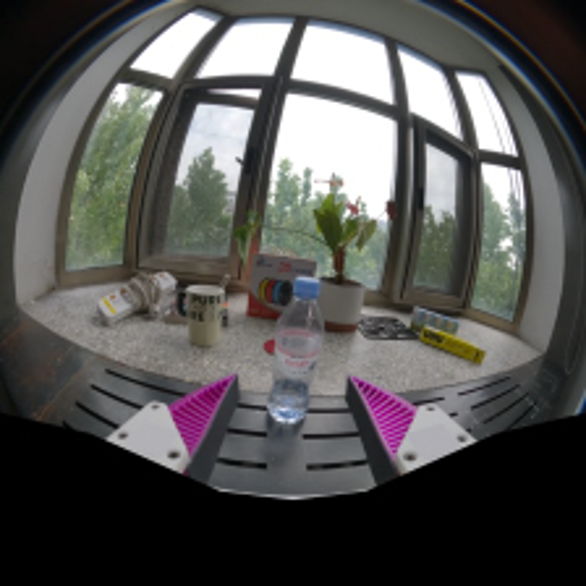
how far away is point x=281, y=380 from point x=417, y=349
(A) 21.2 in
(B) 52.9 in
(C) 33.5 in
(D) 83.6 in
(A)
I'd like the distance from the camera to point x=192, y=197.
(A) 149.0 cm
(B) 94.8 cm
(B)
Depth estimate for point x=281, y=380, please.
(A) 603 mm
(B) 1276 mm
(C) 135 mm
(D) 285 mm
(D)
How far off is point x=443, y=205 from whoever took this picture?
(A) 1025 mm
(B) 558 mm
(A)
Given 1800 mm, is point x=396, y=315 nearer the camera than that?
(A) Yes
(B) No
(A)
